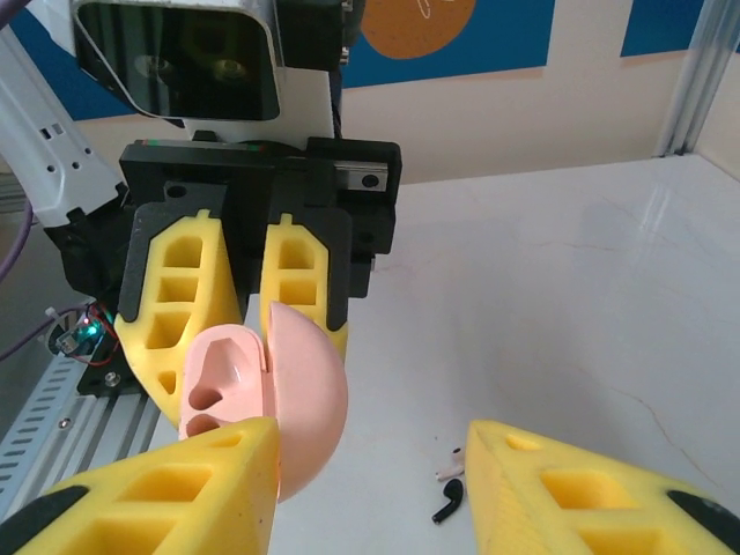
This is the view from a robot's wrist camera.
**How far apart are the fingertips and the tiny black earbud at pixel (453, 490)? Spell it out.**
Twenty-six centimetres

